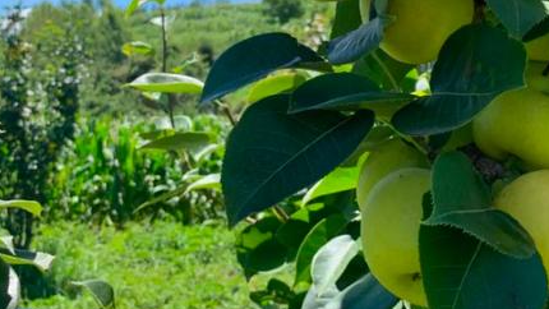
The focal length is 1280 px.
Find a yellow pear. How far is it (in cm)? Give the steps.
Position in the image: (396, 233)
Edges: (396, 170), (396, 295)
Size in pixels = 295 - 170 = 125 px
True size ~ 7.9 cm
Distance = focal length * true size / size in pixels = 1280 * 7.9 / 125 = 80.9 cm
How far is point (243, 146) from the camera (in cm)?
81.5
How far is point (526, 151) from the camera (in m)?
0.835
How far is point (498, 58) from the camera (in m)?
0.782
